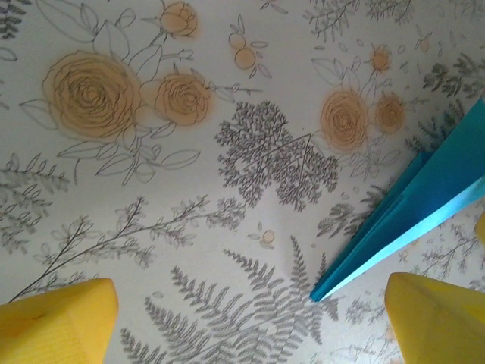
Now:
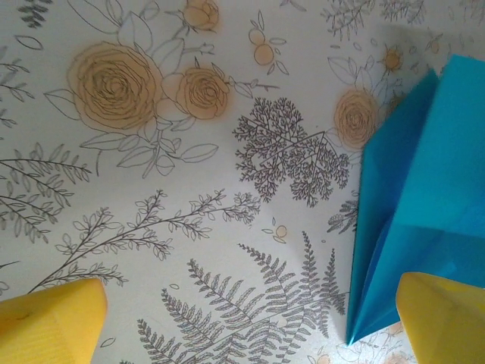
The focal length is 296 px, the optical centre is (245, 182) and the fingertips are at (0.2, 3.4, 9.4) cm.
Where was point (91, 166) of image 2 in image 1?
[69, 175]
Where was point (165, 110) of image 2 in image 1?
[144, 117]
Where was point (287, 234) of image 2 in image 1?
[275, 239]
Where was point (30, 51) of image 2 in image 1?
[4, 62]
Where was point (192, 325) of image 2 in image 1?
[178, 334]
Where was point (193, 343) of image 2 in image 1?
[179, 353]
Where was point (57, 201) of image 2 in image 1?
[35, 211]
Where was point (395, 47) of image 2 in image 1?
[383, 46]
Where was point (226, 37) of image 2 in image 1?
[205, 42]
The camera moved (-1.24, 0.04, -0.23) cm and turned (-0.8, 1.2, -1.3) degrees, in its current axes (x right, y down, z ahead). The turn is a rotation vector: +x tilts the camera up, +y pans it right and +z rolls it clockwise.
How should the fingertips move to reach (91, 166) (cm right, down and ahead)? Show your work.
Match in image 1: (69, 175)
Lens distortion: small
Without the rotation = (69, 175) rotated by (0.8, -1.2, 1.3) degrees = (61, 167)
Disparity in x = 61 - 91 = -30 px
Pixels from centre = 61 - 245 = -184 px
Depth = (focal length · move right - pixels from centre · move ahead) / disparity = (296 · (-1.24) - (-184) · (-0.23)) / (-30) = (-367.04 - 42.32) / (-30) = -409.36 / (-30) = 13.6 cm
Right of the camera = (x - centre x) · depth / focal length = (91 - 245) · 13.6 / 296 = -7.1 cm
Down from the camera = (y - centre y) · depth / focal length = (166 - 182) · 13.6 / 296 = -0.7 cm
From the fingertips = (right, down, depth) - fingertips = (-7.1, -0.7, 13.6) - (0.2, 3.4, 9.4) = (-7.3, -4.1, 4.2) cm
Would closing now pinch that exact spot? no
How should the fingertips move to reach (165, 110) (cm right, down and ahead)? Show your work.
Match in image 1: (144, 117)
Lens distortion: small
Without the rotation = (144, 117) rotated by (0.8, -1.2, 1.3) degrees = (138, 110)
Disparity in x = 138 - 165 = -27 px
Pixels from centre = 138 - 245 = -107 px
Depth = (focal length · move right - pixels from centre · move ahead) / disparity = (296 · (-1.24) - (-107) · (-0.23)) / (-27) = (-367.04 - 24.61) / (-27) = -391.65 / (-27) = 14.5 cm
Right of the camera = (x - centre x) · depth / focal length = (165 - 245) · 14.5 / 296 = -3.9 cm
Down from the camera = (y - centre y) · depth / focal length = (110 - 182) · 14.5 / 296 = -3.5 cm
From the fingertips = (right, down, depth) - fingertips = (-3.9, -3.5, 14.5) - (0.2, 3.4, 9.4) = (-4.1, -6.9, 5.1) cm
Would closing now pinch that exact spot? no
